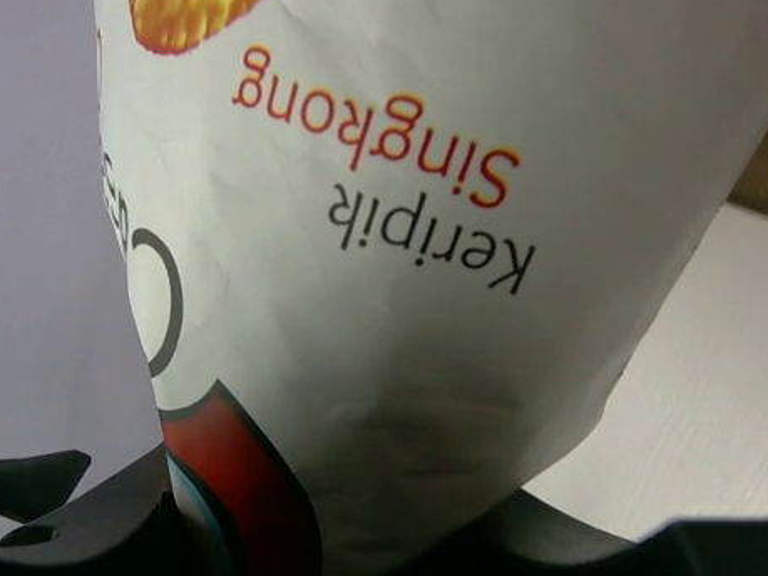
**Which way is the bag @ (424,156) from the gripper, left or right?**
right

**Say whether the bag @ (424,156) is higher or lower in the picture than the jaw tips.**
higher

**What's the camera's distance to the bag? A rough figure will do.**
approximately 6 cm

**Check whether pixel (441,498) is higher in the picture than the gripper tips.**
no

